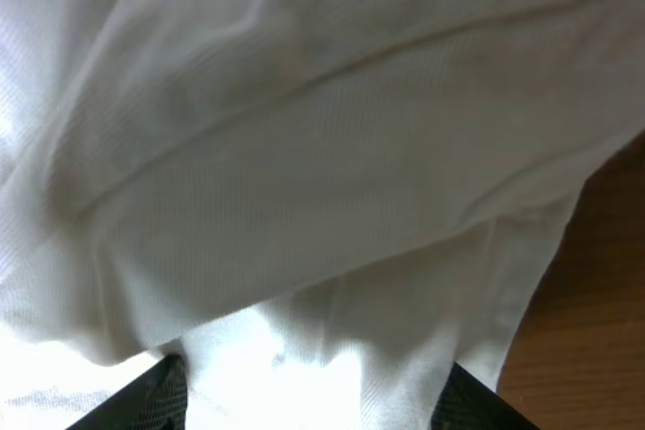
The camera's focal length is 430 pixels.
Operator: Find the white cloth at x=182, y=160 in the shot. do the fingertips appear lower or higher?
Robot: Lower.
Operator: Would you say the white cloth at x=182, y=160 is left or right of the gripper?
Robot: Left.
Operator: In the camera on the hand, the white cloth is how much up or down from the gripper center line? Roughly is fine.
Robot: Up 2 in.
